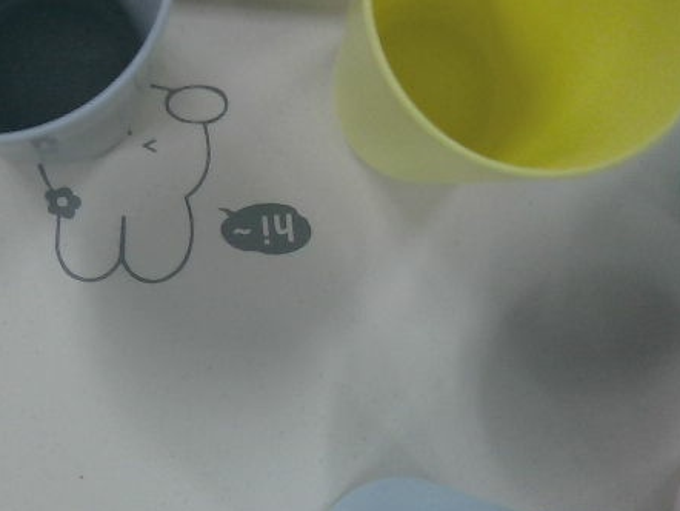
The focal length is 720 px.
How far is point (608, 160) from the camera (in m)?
0.15
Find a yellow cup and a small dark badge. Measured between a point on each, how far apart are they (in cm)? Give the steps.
Yellow cup: pixel (522, 45), depth ≈ 21.1 cm
Small dark badge: pixel (262, 228), depth ≈ 22.5 cm
Difference in the image plane ≈ 9.3 cm
Depth difference = 22.5 - 21.1 = 1.4 cm
Straight-line distance = √(difference in the image plane² + depth difference²) = √(9.3² + 1.4²) = 9.4 cm
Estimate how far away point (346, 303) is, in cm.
22.6
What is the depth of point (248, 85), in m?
0.22
